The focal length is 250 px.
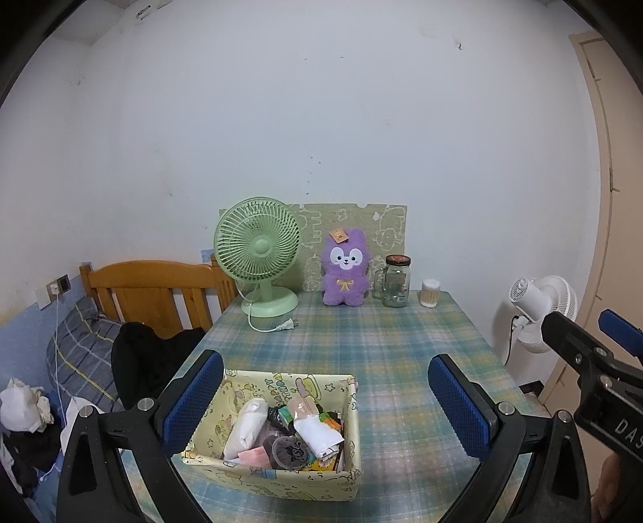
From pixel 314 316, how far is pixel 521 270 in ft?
2.688

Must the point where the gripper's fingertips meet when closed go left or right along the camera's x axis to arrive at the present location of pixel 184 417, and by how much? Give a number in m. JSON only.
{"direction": "left", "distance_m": 0.051}

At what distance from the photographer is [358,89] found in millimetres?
570

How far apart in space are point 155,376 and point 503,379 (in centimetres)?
104.8

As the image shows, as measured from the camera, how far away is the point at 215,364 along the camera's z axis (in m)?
0.102

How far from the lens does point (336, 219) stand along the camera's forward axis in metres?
0.732

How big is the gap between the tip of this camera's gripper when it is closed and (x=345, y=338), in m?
0.449

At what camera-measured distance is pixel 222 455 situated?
26.3 centimetres

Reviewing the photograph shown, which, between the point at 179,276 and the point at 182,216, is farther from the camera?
the point at 179,276

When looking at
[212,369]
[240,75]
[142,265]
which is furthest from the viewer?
[142,265]

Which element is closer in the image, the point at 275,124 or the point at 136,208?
the point at 275,124

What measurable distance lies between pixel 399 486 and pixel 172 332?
1014 mm

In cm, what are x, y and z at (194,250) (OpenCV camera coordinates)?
(-45.7, -10.9, 78.2)

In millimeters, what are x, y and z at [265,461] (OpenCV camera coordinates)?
(-74, 224, 243)

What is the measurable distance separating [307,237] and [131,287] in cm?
80.7

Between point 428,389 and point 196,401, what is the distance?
42.6 centimetres

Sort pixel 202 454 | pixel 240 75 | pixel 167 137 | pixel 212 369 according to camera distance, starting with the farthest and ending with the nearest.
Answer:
pixel 167 137 → pixel 240 75 → pixel 202 454 → pixel 212 369

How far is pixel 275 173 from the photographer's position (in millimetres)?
683

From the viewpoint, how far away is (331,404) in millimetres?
330

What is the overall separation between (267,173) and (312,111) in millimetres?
234

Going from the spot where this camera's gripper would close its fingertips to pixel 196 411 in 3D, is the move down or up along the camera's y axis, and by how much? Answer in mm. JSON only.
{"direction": "down", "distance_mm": 17}

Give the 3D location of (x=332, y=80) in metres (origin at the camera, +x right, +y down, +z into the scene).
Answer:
(0.025, -0.603, 0.561)

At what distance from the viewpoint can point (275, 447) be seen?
228 mm

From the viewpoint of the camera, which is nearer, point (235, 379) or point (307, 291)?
point (235, 379)

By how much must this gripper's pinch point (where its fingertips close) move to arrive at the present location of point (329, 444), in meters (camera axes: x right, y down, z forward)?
(0.006, 0.140, 0.095)

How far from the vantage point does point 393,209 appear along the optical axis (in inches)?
27.93

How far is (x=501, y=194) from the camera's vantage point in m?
0.652
